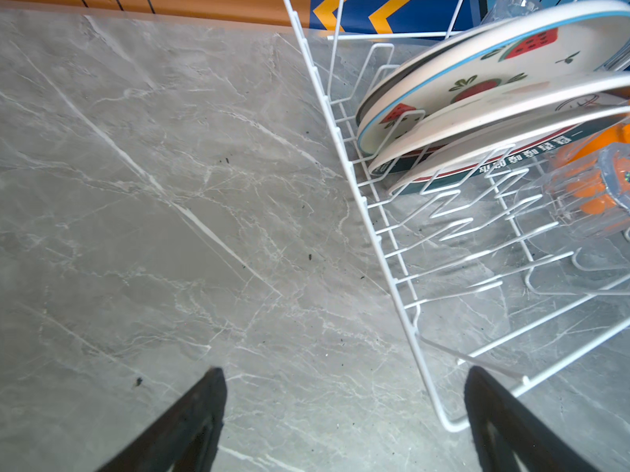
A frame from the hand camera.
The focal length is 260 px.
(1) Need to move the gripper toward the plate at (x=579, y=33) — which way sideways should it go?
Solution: right
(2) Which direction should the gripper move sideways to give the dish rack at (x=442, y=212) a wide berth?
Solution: left
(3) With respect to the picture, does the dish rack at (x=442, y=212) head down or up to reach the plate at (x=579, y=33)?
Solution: up
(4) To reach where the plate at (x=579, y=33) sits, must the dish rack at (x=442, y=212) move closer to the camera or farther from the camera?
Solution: closer
